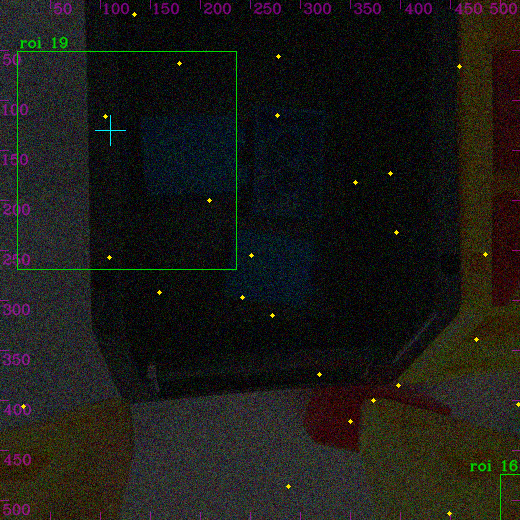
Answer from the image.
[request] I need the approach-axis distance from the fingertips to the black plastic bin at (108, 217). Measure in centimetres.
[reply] 5.1 cm along the approach axis.
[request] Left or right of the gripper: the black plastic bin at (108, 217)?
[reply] It's left for the black plastic bin at (108, 217).
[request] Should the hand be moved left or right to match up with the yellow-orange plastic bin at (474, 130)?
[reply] Looks like right.
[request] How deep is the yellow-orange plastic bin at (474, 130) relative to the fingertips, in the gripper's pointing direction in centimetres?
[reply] 7.8 cm more.
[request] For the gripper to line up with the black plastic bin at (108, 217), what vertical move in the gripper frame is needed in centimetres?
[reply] 2.9 cm up relative to the gripper axis.
